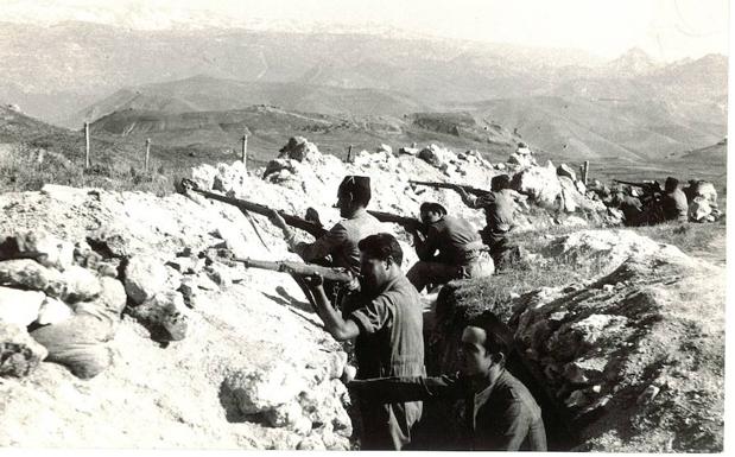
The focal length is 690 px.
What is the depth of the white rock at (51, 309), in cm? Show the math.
Opposite edges: (38, 311), (71, 311)
Real size ~ 23.0 cm
Size in pixels = 71 - 38 = 33 px
Depth = focal length * real size / size in pixels = 690 * 23.0 / 33 = 480.9 cm
